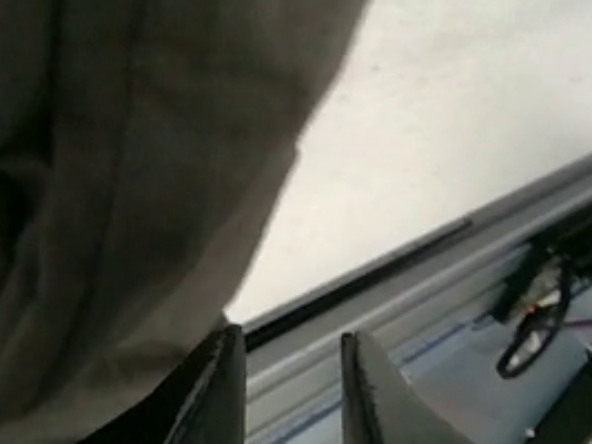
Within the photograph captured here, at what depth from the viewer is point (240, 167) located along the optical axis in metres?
0.135

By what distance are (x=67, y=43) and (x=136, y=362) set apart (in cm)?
5.4

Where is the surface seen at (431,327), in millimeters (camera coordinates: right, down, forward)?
(65, 51, 416)

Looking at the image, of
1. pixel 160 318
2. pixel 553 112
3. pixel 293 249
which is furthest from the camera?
pixel 553 112

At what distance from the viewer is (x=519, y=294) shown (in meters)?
0.462

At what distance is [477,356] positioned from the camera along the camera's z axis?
1.696 ft

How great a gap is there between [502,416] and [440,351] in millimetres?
333

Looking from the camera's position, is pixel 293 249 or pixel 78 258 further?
pixel 293 249

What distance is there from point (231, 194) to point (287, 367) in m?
0.191

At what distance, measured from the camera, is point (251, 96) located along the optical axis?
5.05 inches

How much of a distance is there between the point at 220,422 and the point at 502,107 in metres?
0.209

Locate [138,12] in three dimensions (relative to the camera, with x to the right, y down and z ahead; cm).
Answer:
(-2.1, -2.8, 11.7)

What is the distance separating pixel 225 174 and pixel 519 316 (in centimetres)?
42.2

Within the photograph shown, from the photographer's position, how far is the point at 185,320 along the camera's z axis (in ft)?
0.488

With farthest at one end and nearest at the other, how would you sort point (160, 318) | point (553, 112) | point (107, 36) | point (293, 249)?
point (553, 112) > point (293, 249) > point (160, 318) > point (107, 36)

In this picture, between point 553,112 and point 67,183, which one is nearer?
point 67,183

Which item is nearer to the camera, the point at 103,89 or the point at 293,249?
the point at 103,89

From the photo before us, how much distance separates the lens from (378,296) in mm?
345

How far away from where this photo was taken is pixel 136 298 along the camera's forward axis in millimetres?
135

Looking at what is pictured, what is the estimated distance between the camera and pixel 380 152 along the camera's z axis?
251 millimetres

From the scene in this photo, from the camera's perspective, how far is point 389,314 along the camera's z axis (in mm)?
359

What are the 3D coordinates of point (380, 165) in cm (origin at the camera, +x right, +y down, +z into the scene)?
(2.5, -1.6, 25.7)
